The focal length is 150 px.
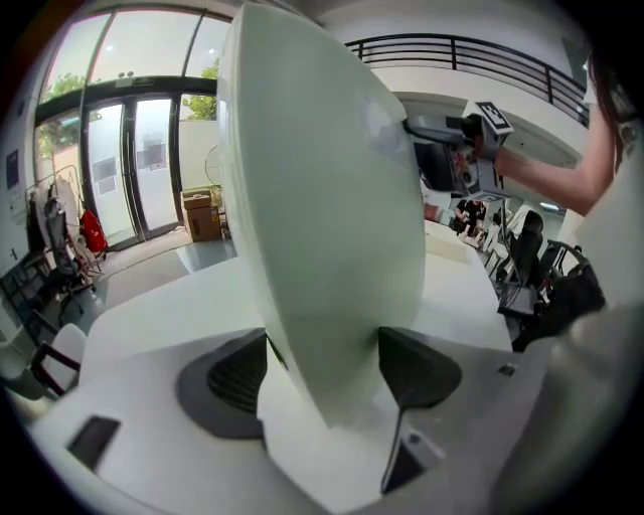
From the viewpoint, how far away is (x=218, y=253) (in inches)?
66.28

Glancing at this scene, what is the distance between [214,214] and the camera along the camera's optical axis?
1957 millimetres

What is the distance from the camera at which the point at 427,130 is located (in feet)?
0.420

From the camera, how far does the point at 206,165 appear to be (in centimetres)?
204.0

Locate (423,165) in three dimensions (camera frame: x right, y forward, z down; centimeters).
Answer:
(15.9, 19.2, -14.2)

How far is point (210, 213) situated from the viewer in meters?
1.904

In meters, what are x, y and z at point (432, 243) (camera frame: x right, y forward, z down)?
(0.368, 0.440, -0.037)

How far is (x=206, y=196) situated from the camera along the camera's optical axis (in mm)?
1850

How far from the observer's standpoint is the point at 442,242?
0.423 meters

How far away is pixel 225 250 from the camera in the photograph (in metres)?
1.763

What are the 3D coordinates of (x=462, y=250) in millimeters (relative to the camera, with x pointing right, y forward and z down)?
(471, 401, -13)

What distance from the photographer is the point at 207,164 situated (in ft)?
6.730
